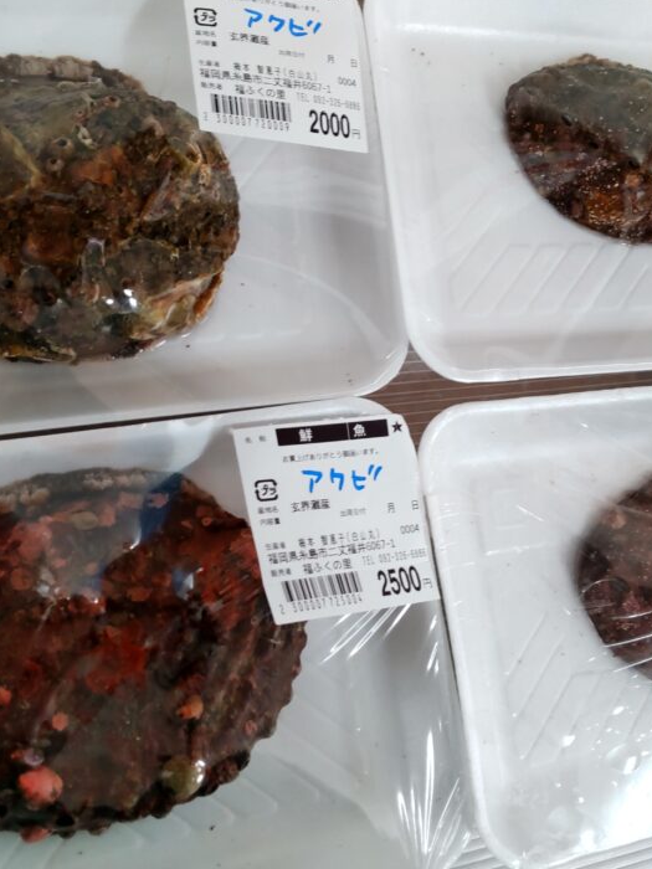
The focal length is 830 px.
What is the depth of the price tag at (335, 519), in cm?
25.5
